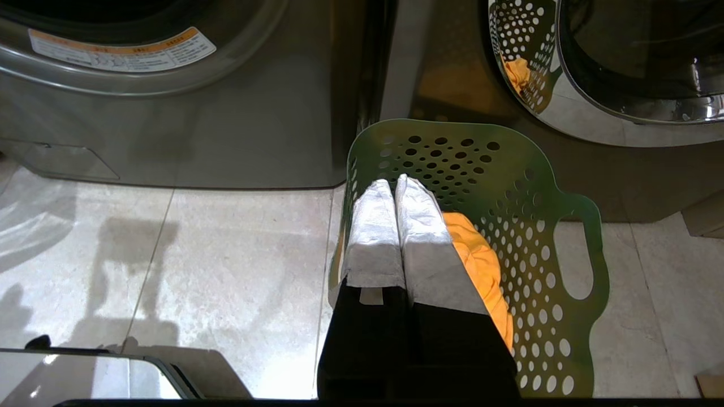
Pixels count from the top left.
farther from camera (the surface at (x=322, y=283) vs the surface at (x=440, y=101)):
The surface at (x=322, y=283).
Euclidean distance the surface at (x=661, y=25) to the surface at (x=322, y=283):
62.0 cm.
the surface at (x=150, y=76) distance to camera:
52.1 cm.
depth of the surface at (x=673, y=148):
56.1 cm.
